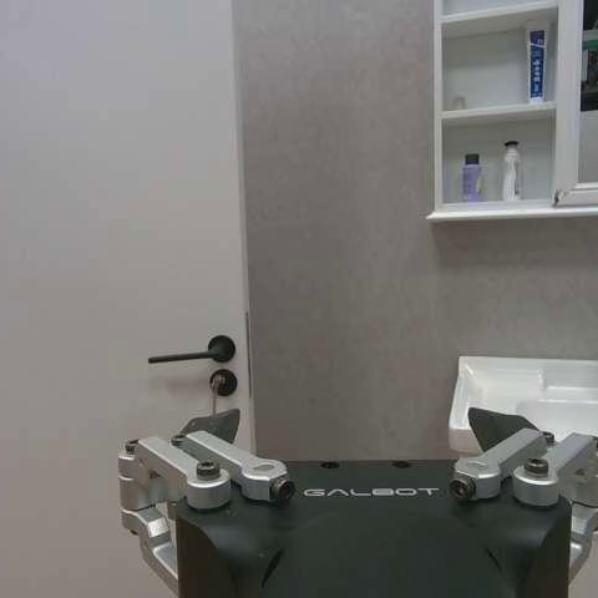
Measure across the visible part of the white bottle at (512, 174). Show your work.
Actual size ≈ 12.4 cm
Edge pixels: (512, 141), (512, 201)
Size in the image = 201 − 141 = 60 px
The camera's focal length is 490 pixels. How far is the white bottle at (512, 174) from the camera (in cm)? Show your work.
Depth = focal length × actual size ÷ size in the image = 490 × 12.4 ÷ 60 = 101.3 cm
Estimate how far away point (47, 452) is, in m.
0.821
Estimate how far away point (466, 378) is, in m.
1.176
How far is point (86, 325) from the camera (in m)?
0.777
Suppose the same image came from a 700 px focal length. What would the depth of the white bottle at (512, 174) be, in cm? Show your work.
Depth = focal length × actual size ÷ size in the image = 700 × 12.4 ÷ 60 = 144.7 cm
